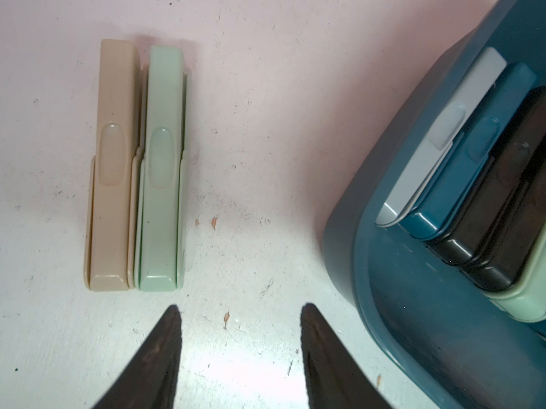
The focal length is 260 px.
Is 0.12 meters more than the distance from the fingertips to the pale green plier at (161, 166)?
[1] No
[2] Yes
[2]
What does the arm have to do, in the gripper's frame, to bring its fingertips to the beige plier at (111, 166)?
[1] right by 0.072 meters, then down by 0.027 meters, then forward by 0.073 meters
[2] left by 0.072 meters, then down by 0.027 meters, then forward by 0.073 meters
[3] right by 0.072 meters, then up by 0.027 meters, then forward by 0.073 meters
[4] left by 0.072 meters, then up by 0.027 meters, then forward by 0.073 meters
[4]
